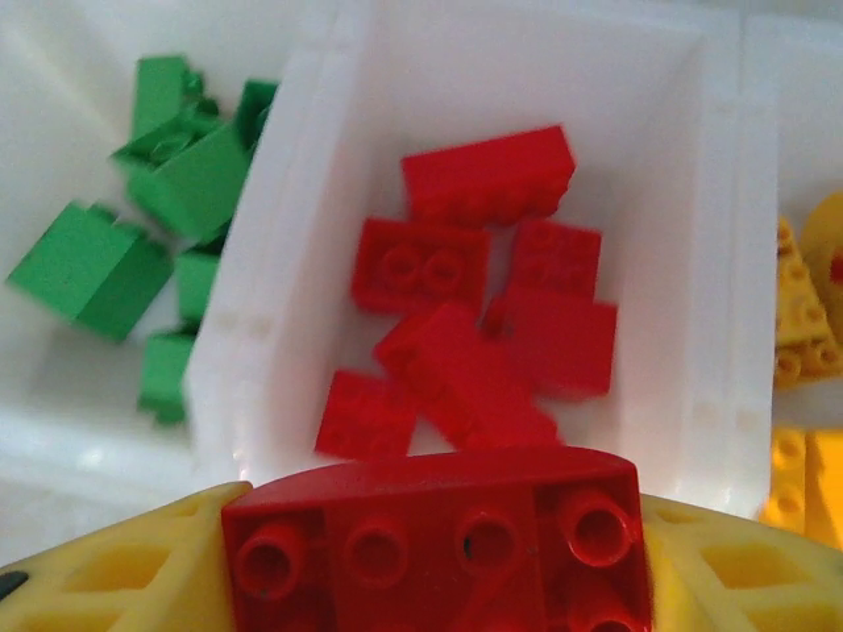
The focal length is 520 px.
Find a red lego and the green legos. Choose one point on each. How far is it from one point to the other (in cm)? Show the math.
Red lego: at (435, 528), depth: about 7.3 cm
Green legos: at (146, 252), depth: about 19.6 cm
Difference in the image plane: about 12.0 cm
Depth difference = 19.6 - 7.3 = 12.3 cm
Straight-line distance = sqrt(difference in the image plane^2 + depth difference^2) = sqrt(12.0^2 + 12.3^2) = 17.2 cm
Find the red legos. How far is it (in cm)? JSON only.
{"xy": [474, 317], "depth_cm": 18.5}
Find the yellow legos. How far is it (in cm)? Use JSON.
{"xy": [804, 317], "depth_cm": 18.2}
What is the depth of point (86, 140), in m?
0.210
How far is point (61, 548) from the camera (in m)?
0.071
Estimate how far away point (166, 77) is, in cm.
20.5
